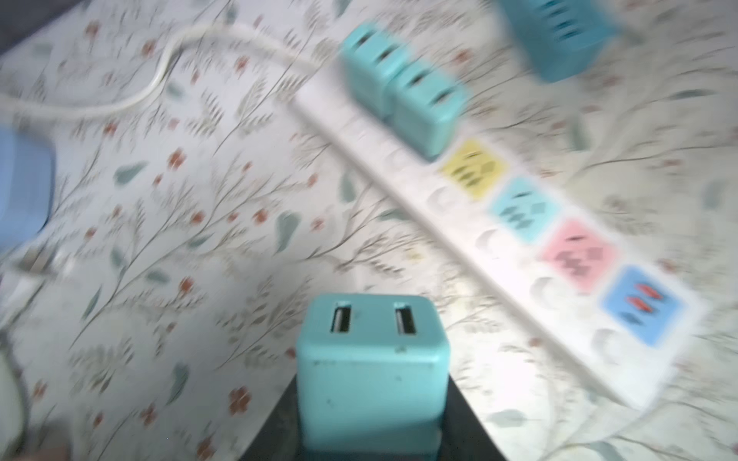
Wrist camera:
Prompt: Tell me the distance between the camera and the spot at pixel (632, 114).
1) 12.8 centimeters
2) 21.6 centimeters
Response: 2

Prompt: Tell me the distance between the camera and the spot at pixel (243, 73).
1) 53.7 centimeters
2) 25.6 centimeters
Response: 2

Prompt: Tell me the distance between the camera and the spot at pixel (642, 88).
1) 22.1 centimeters
2) 45.0 centimeters
Response: 1

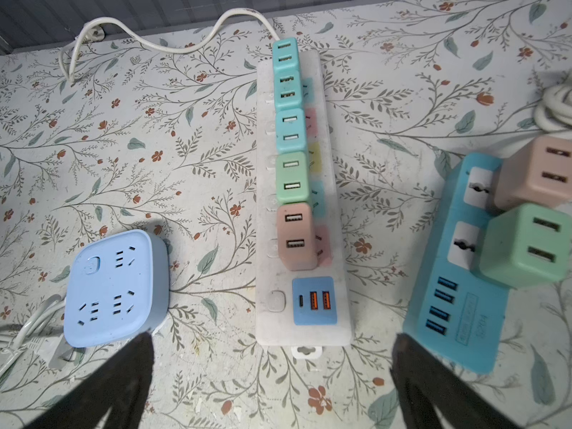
Prompt: Tell me the distance between the camera and the spot at pixel (237, 129).
1) 30.8 centimeters
2) 43.5 centimeters
Response: 1

Prompt: Tell me the distance between the camera and the spot at pixel (181, 158).
1) 48.2 centimeters
2) 19.6 centimeters
3) 30.7 centimeters
Response: 3

Prompt: Tell me the distance between the camera and the spot at pixel (332, 78).
1) 57.6 centimeters
2) 31.0 centimeters
3) 107.1 centimeters
4) 199.1 centimeters
Response: 2

